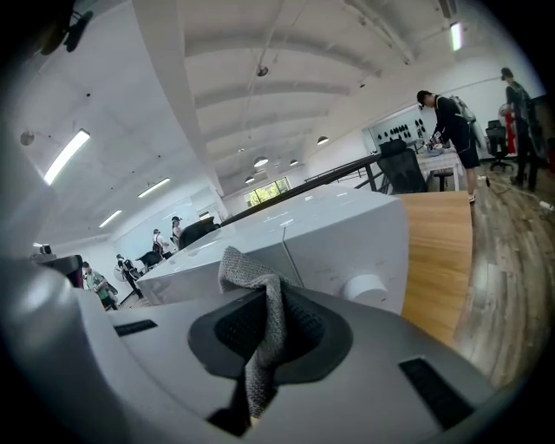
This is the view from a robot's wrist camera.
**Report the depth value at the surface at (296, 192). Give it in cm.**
Looks like 97.1 cm.

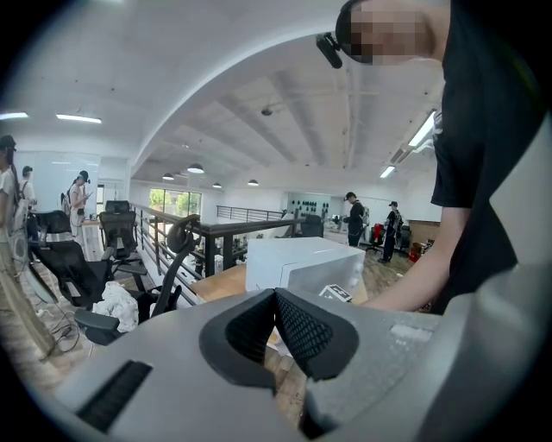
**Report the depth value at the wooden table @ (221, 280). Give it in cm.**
Looks like 65.4 cm.

